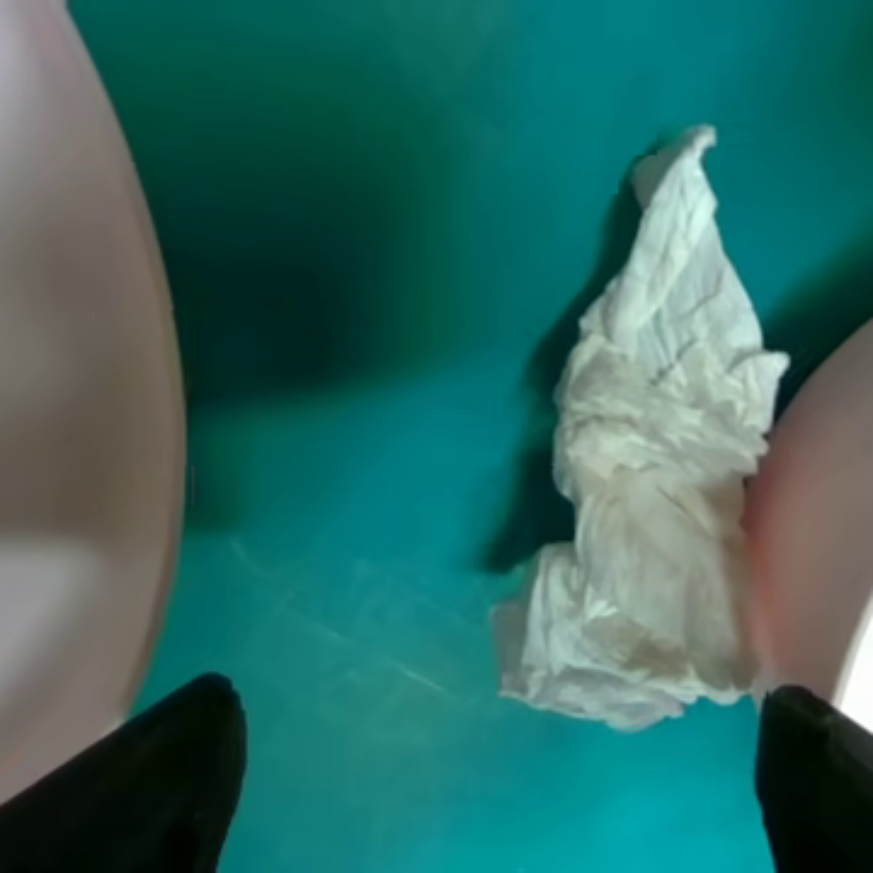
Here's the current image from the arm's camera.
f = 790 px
In which direction, right or left, would the crumpled tissue travel across the frame if it were brought toward the middle? left
Which side of the frame should the arm head for if it wants to touch the crumpled tissue: right or left? right
